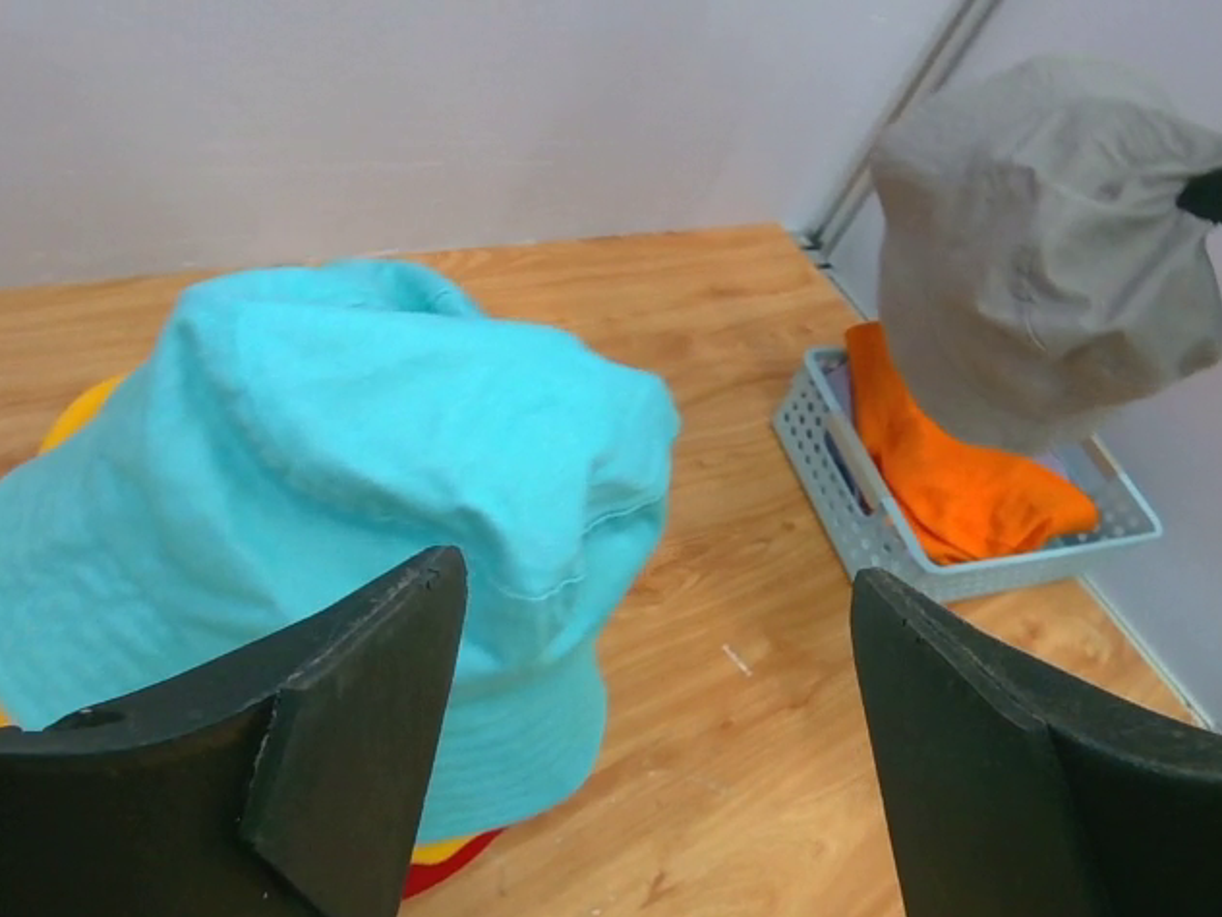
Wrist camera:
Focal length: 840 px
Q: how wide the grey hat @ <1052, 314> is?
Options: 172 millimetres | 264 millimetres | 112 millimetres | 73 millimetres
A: 172 millimetres
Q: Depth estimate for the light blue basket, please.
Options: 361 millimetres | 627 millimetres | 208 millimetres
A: 627 millimetres
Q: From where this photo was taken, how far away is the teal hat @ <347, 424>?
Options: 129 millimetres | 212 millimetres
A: 212 millimetres
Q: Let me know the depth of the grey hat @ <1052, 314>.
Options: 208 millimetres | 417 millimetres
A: 417 millimetres
